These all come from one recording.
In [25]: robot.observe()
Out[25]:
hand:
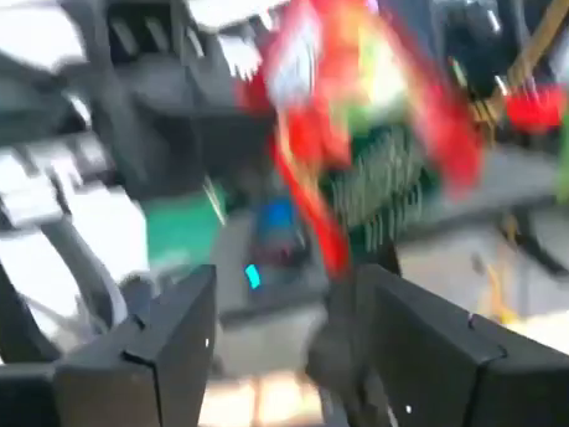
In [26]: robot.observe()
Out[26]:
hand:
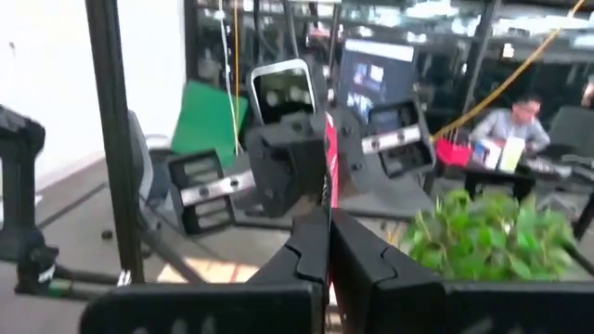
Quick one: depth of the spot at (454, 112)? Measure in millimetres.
~3440 millimetres

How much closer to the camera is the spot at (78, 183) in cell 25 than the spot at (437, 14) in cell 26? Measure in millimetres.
2932 millimetres

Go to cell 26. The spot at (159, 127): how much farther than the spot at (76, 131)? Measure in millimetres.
~524 millimetres

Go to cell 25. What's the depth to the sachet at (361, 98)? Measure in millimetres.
~108 millimetres

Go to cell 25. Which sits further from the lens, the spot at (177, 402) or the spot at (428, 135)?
The spot at (428, 135)

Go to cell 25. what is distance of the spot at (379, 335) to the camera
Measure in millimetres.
~94 millimetres

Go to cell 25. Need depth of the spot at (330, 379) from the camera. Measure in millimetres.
~417 millimetres

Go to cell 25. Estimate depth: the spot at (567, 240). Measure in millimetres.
~2275 millimetres

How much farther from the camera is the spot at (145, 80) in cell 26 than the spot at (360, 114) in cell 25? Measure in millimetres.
3020 millimetres

